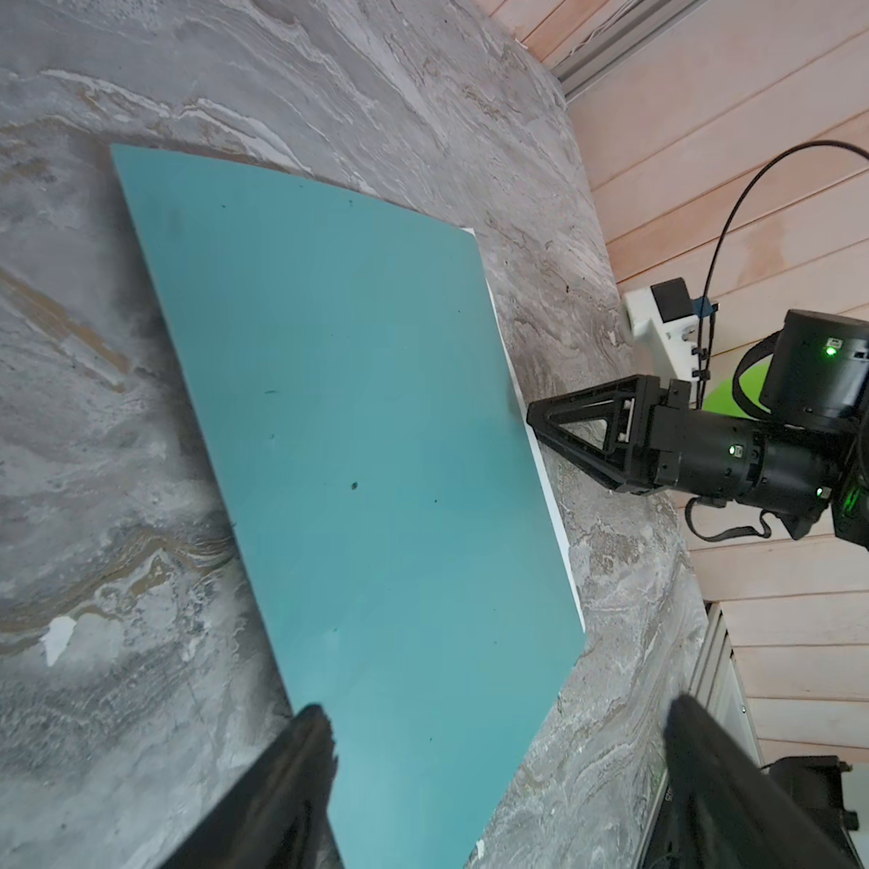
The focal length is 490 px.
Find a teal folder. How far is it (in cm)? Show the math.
Position in the image: (326, 303)
Endpoints: (285, 174), (492, 813)
Span in pixels = sqrt((492 - 285)**2 + (813 - 174)**2) = 672 px
Real span ~ 33.3 cm
Depth = focal length * real span / span in pixels = 490 * 33.3 / 672 = 24.3 cm
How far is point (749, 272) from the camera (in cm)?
62.2
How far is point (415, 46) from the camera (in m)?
0.369
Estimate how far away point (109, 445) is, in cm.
16.5
